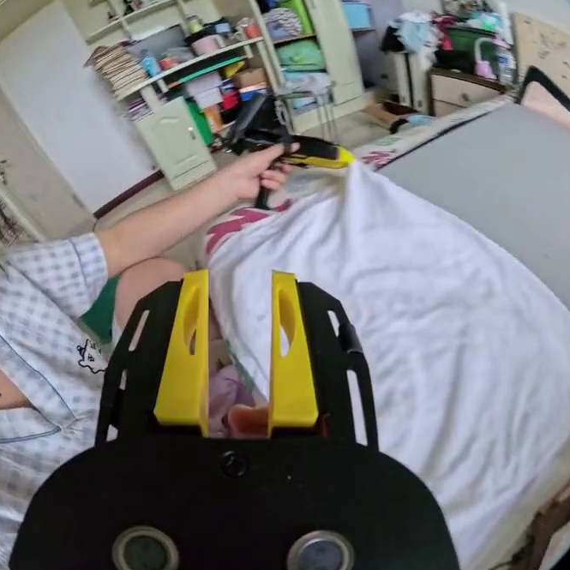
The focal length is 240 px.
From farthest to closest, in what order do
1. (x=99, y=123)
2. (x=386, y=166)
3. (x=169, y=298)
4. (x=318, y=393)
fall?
(x=99, y=123) > (x=386, y=166) > (x=169, y=298) > (x=318, y=393)

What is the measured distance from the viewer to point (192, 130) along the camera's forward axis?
1.62 metres

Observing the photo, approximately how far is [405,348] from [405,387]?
4.3 cm

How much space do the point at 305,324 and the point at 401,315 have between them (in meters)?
0.22

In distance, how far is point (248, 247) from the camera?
38.0cm

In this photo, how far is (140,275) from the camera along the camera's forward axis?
0.36 meters

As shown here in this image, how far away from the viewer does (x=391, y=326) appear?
26.3 centimetres

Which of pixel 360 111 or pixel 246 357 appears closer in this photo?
pixel 246 357

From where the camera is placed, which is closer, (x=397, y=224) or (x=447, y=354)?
(x=447, y=354)

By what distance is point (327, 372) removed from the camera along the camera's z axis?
0.247ft

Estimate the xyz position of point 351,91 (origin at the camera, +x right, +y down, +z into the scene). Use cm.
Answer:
(76.1, -192.3, 196.5)

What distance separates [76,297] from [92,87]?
2447 millimetres

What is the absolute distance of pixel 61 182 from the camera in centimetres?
160.8

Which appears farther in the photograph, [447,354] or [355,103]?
[355,103]

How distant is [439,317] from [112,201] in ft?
9.34

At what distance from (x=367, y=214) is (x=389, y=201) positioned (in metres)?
0.06

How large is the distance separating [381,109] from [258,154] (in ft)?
6.53

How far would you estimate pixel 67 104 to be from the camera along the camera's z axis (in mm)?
1193

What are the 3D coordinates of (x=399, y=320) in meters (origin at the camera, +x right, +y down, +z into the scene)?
(0.133, 0.040, 0.265)

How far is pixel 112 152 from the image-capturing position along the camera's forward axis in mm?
1761

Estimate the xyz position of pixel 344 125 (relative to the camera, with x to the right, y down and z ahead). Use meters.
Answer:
(0.595, -1.426, 1.914)

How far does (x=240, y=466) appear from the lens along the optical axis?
0.05 metres

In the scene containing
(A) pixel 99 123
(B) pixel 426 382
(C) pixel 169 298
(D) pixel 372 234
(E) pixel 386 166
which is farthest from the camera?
(A) pixel 99 123
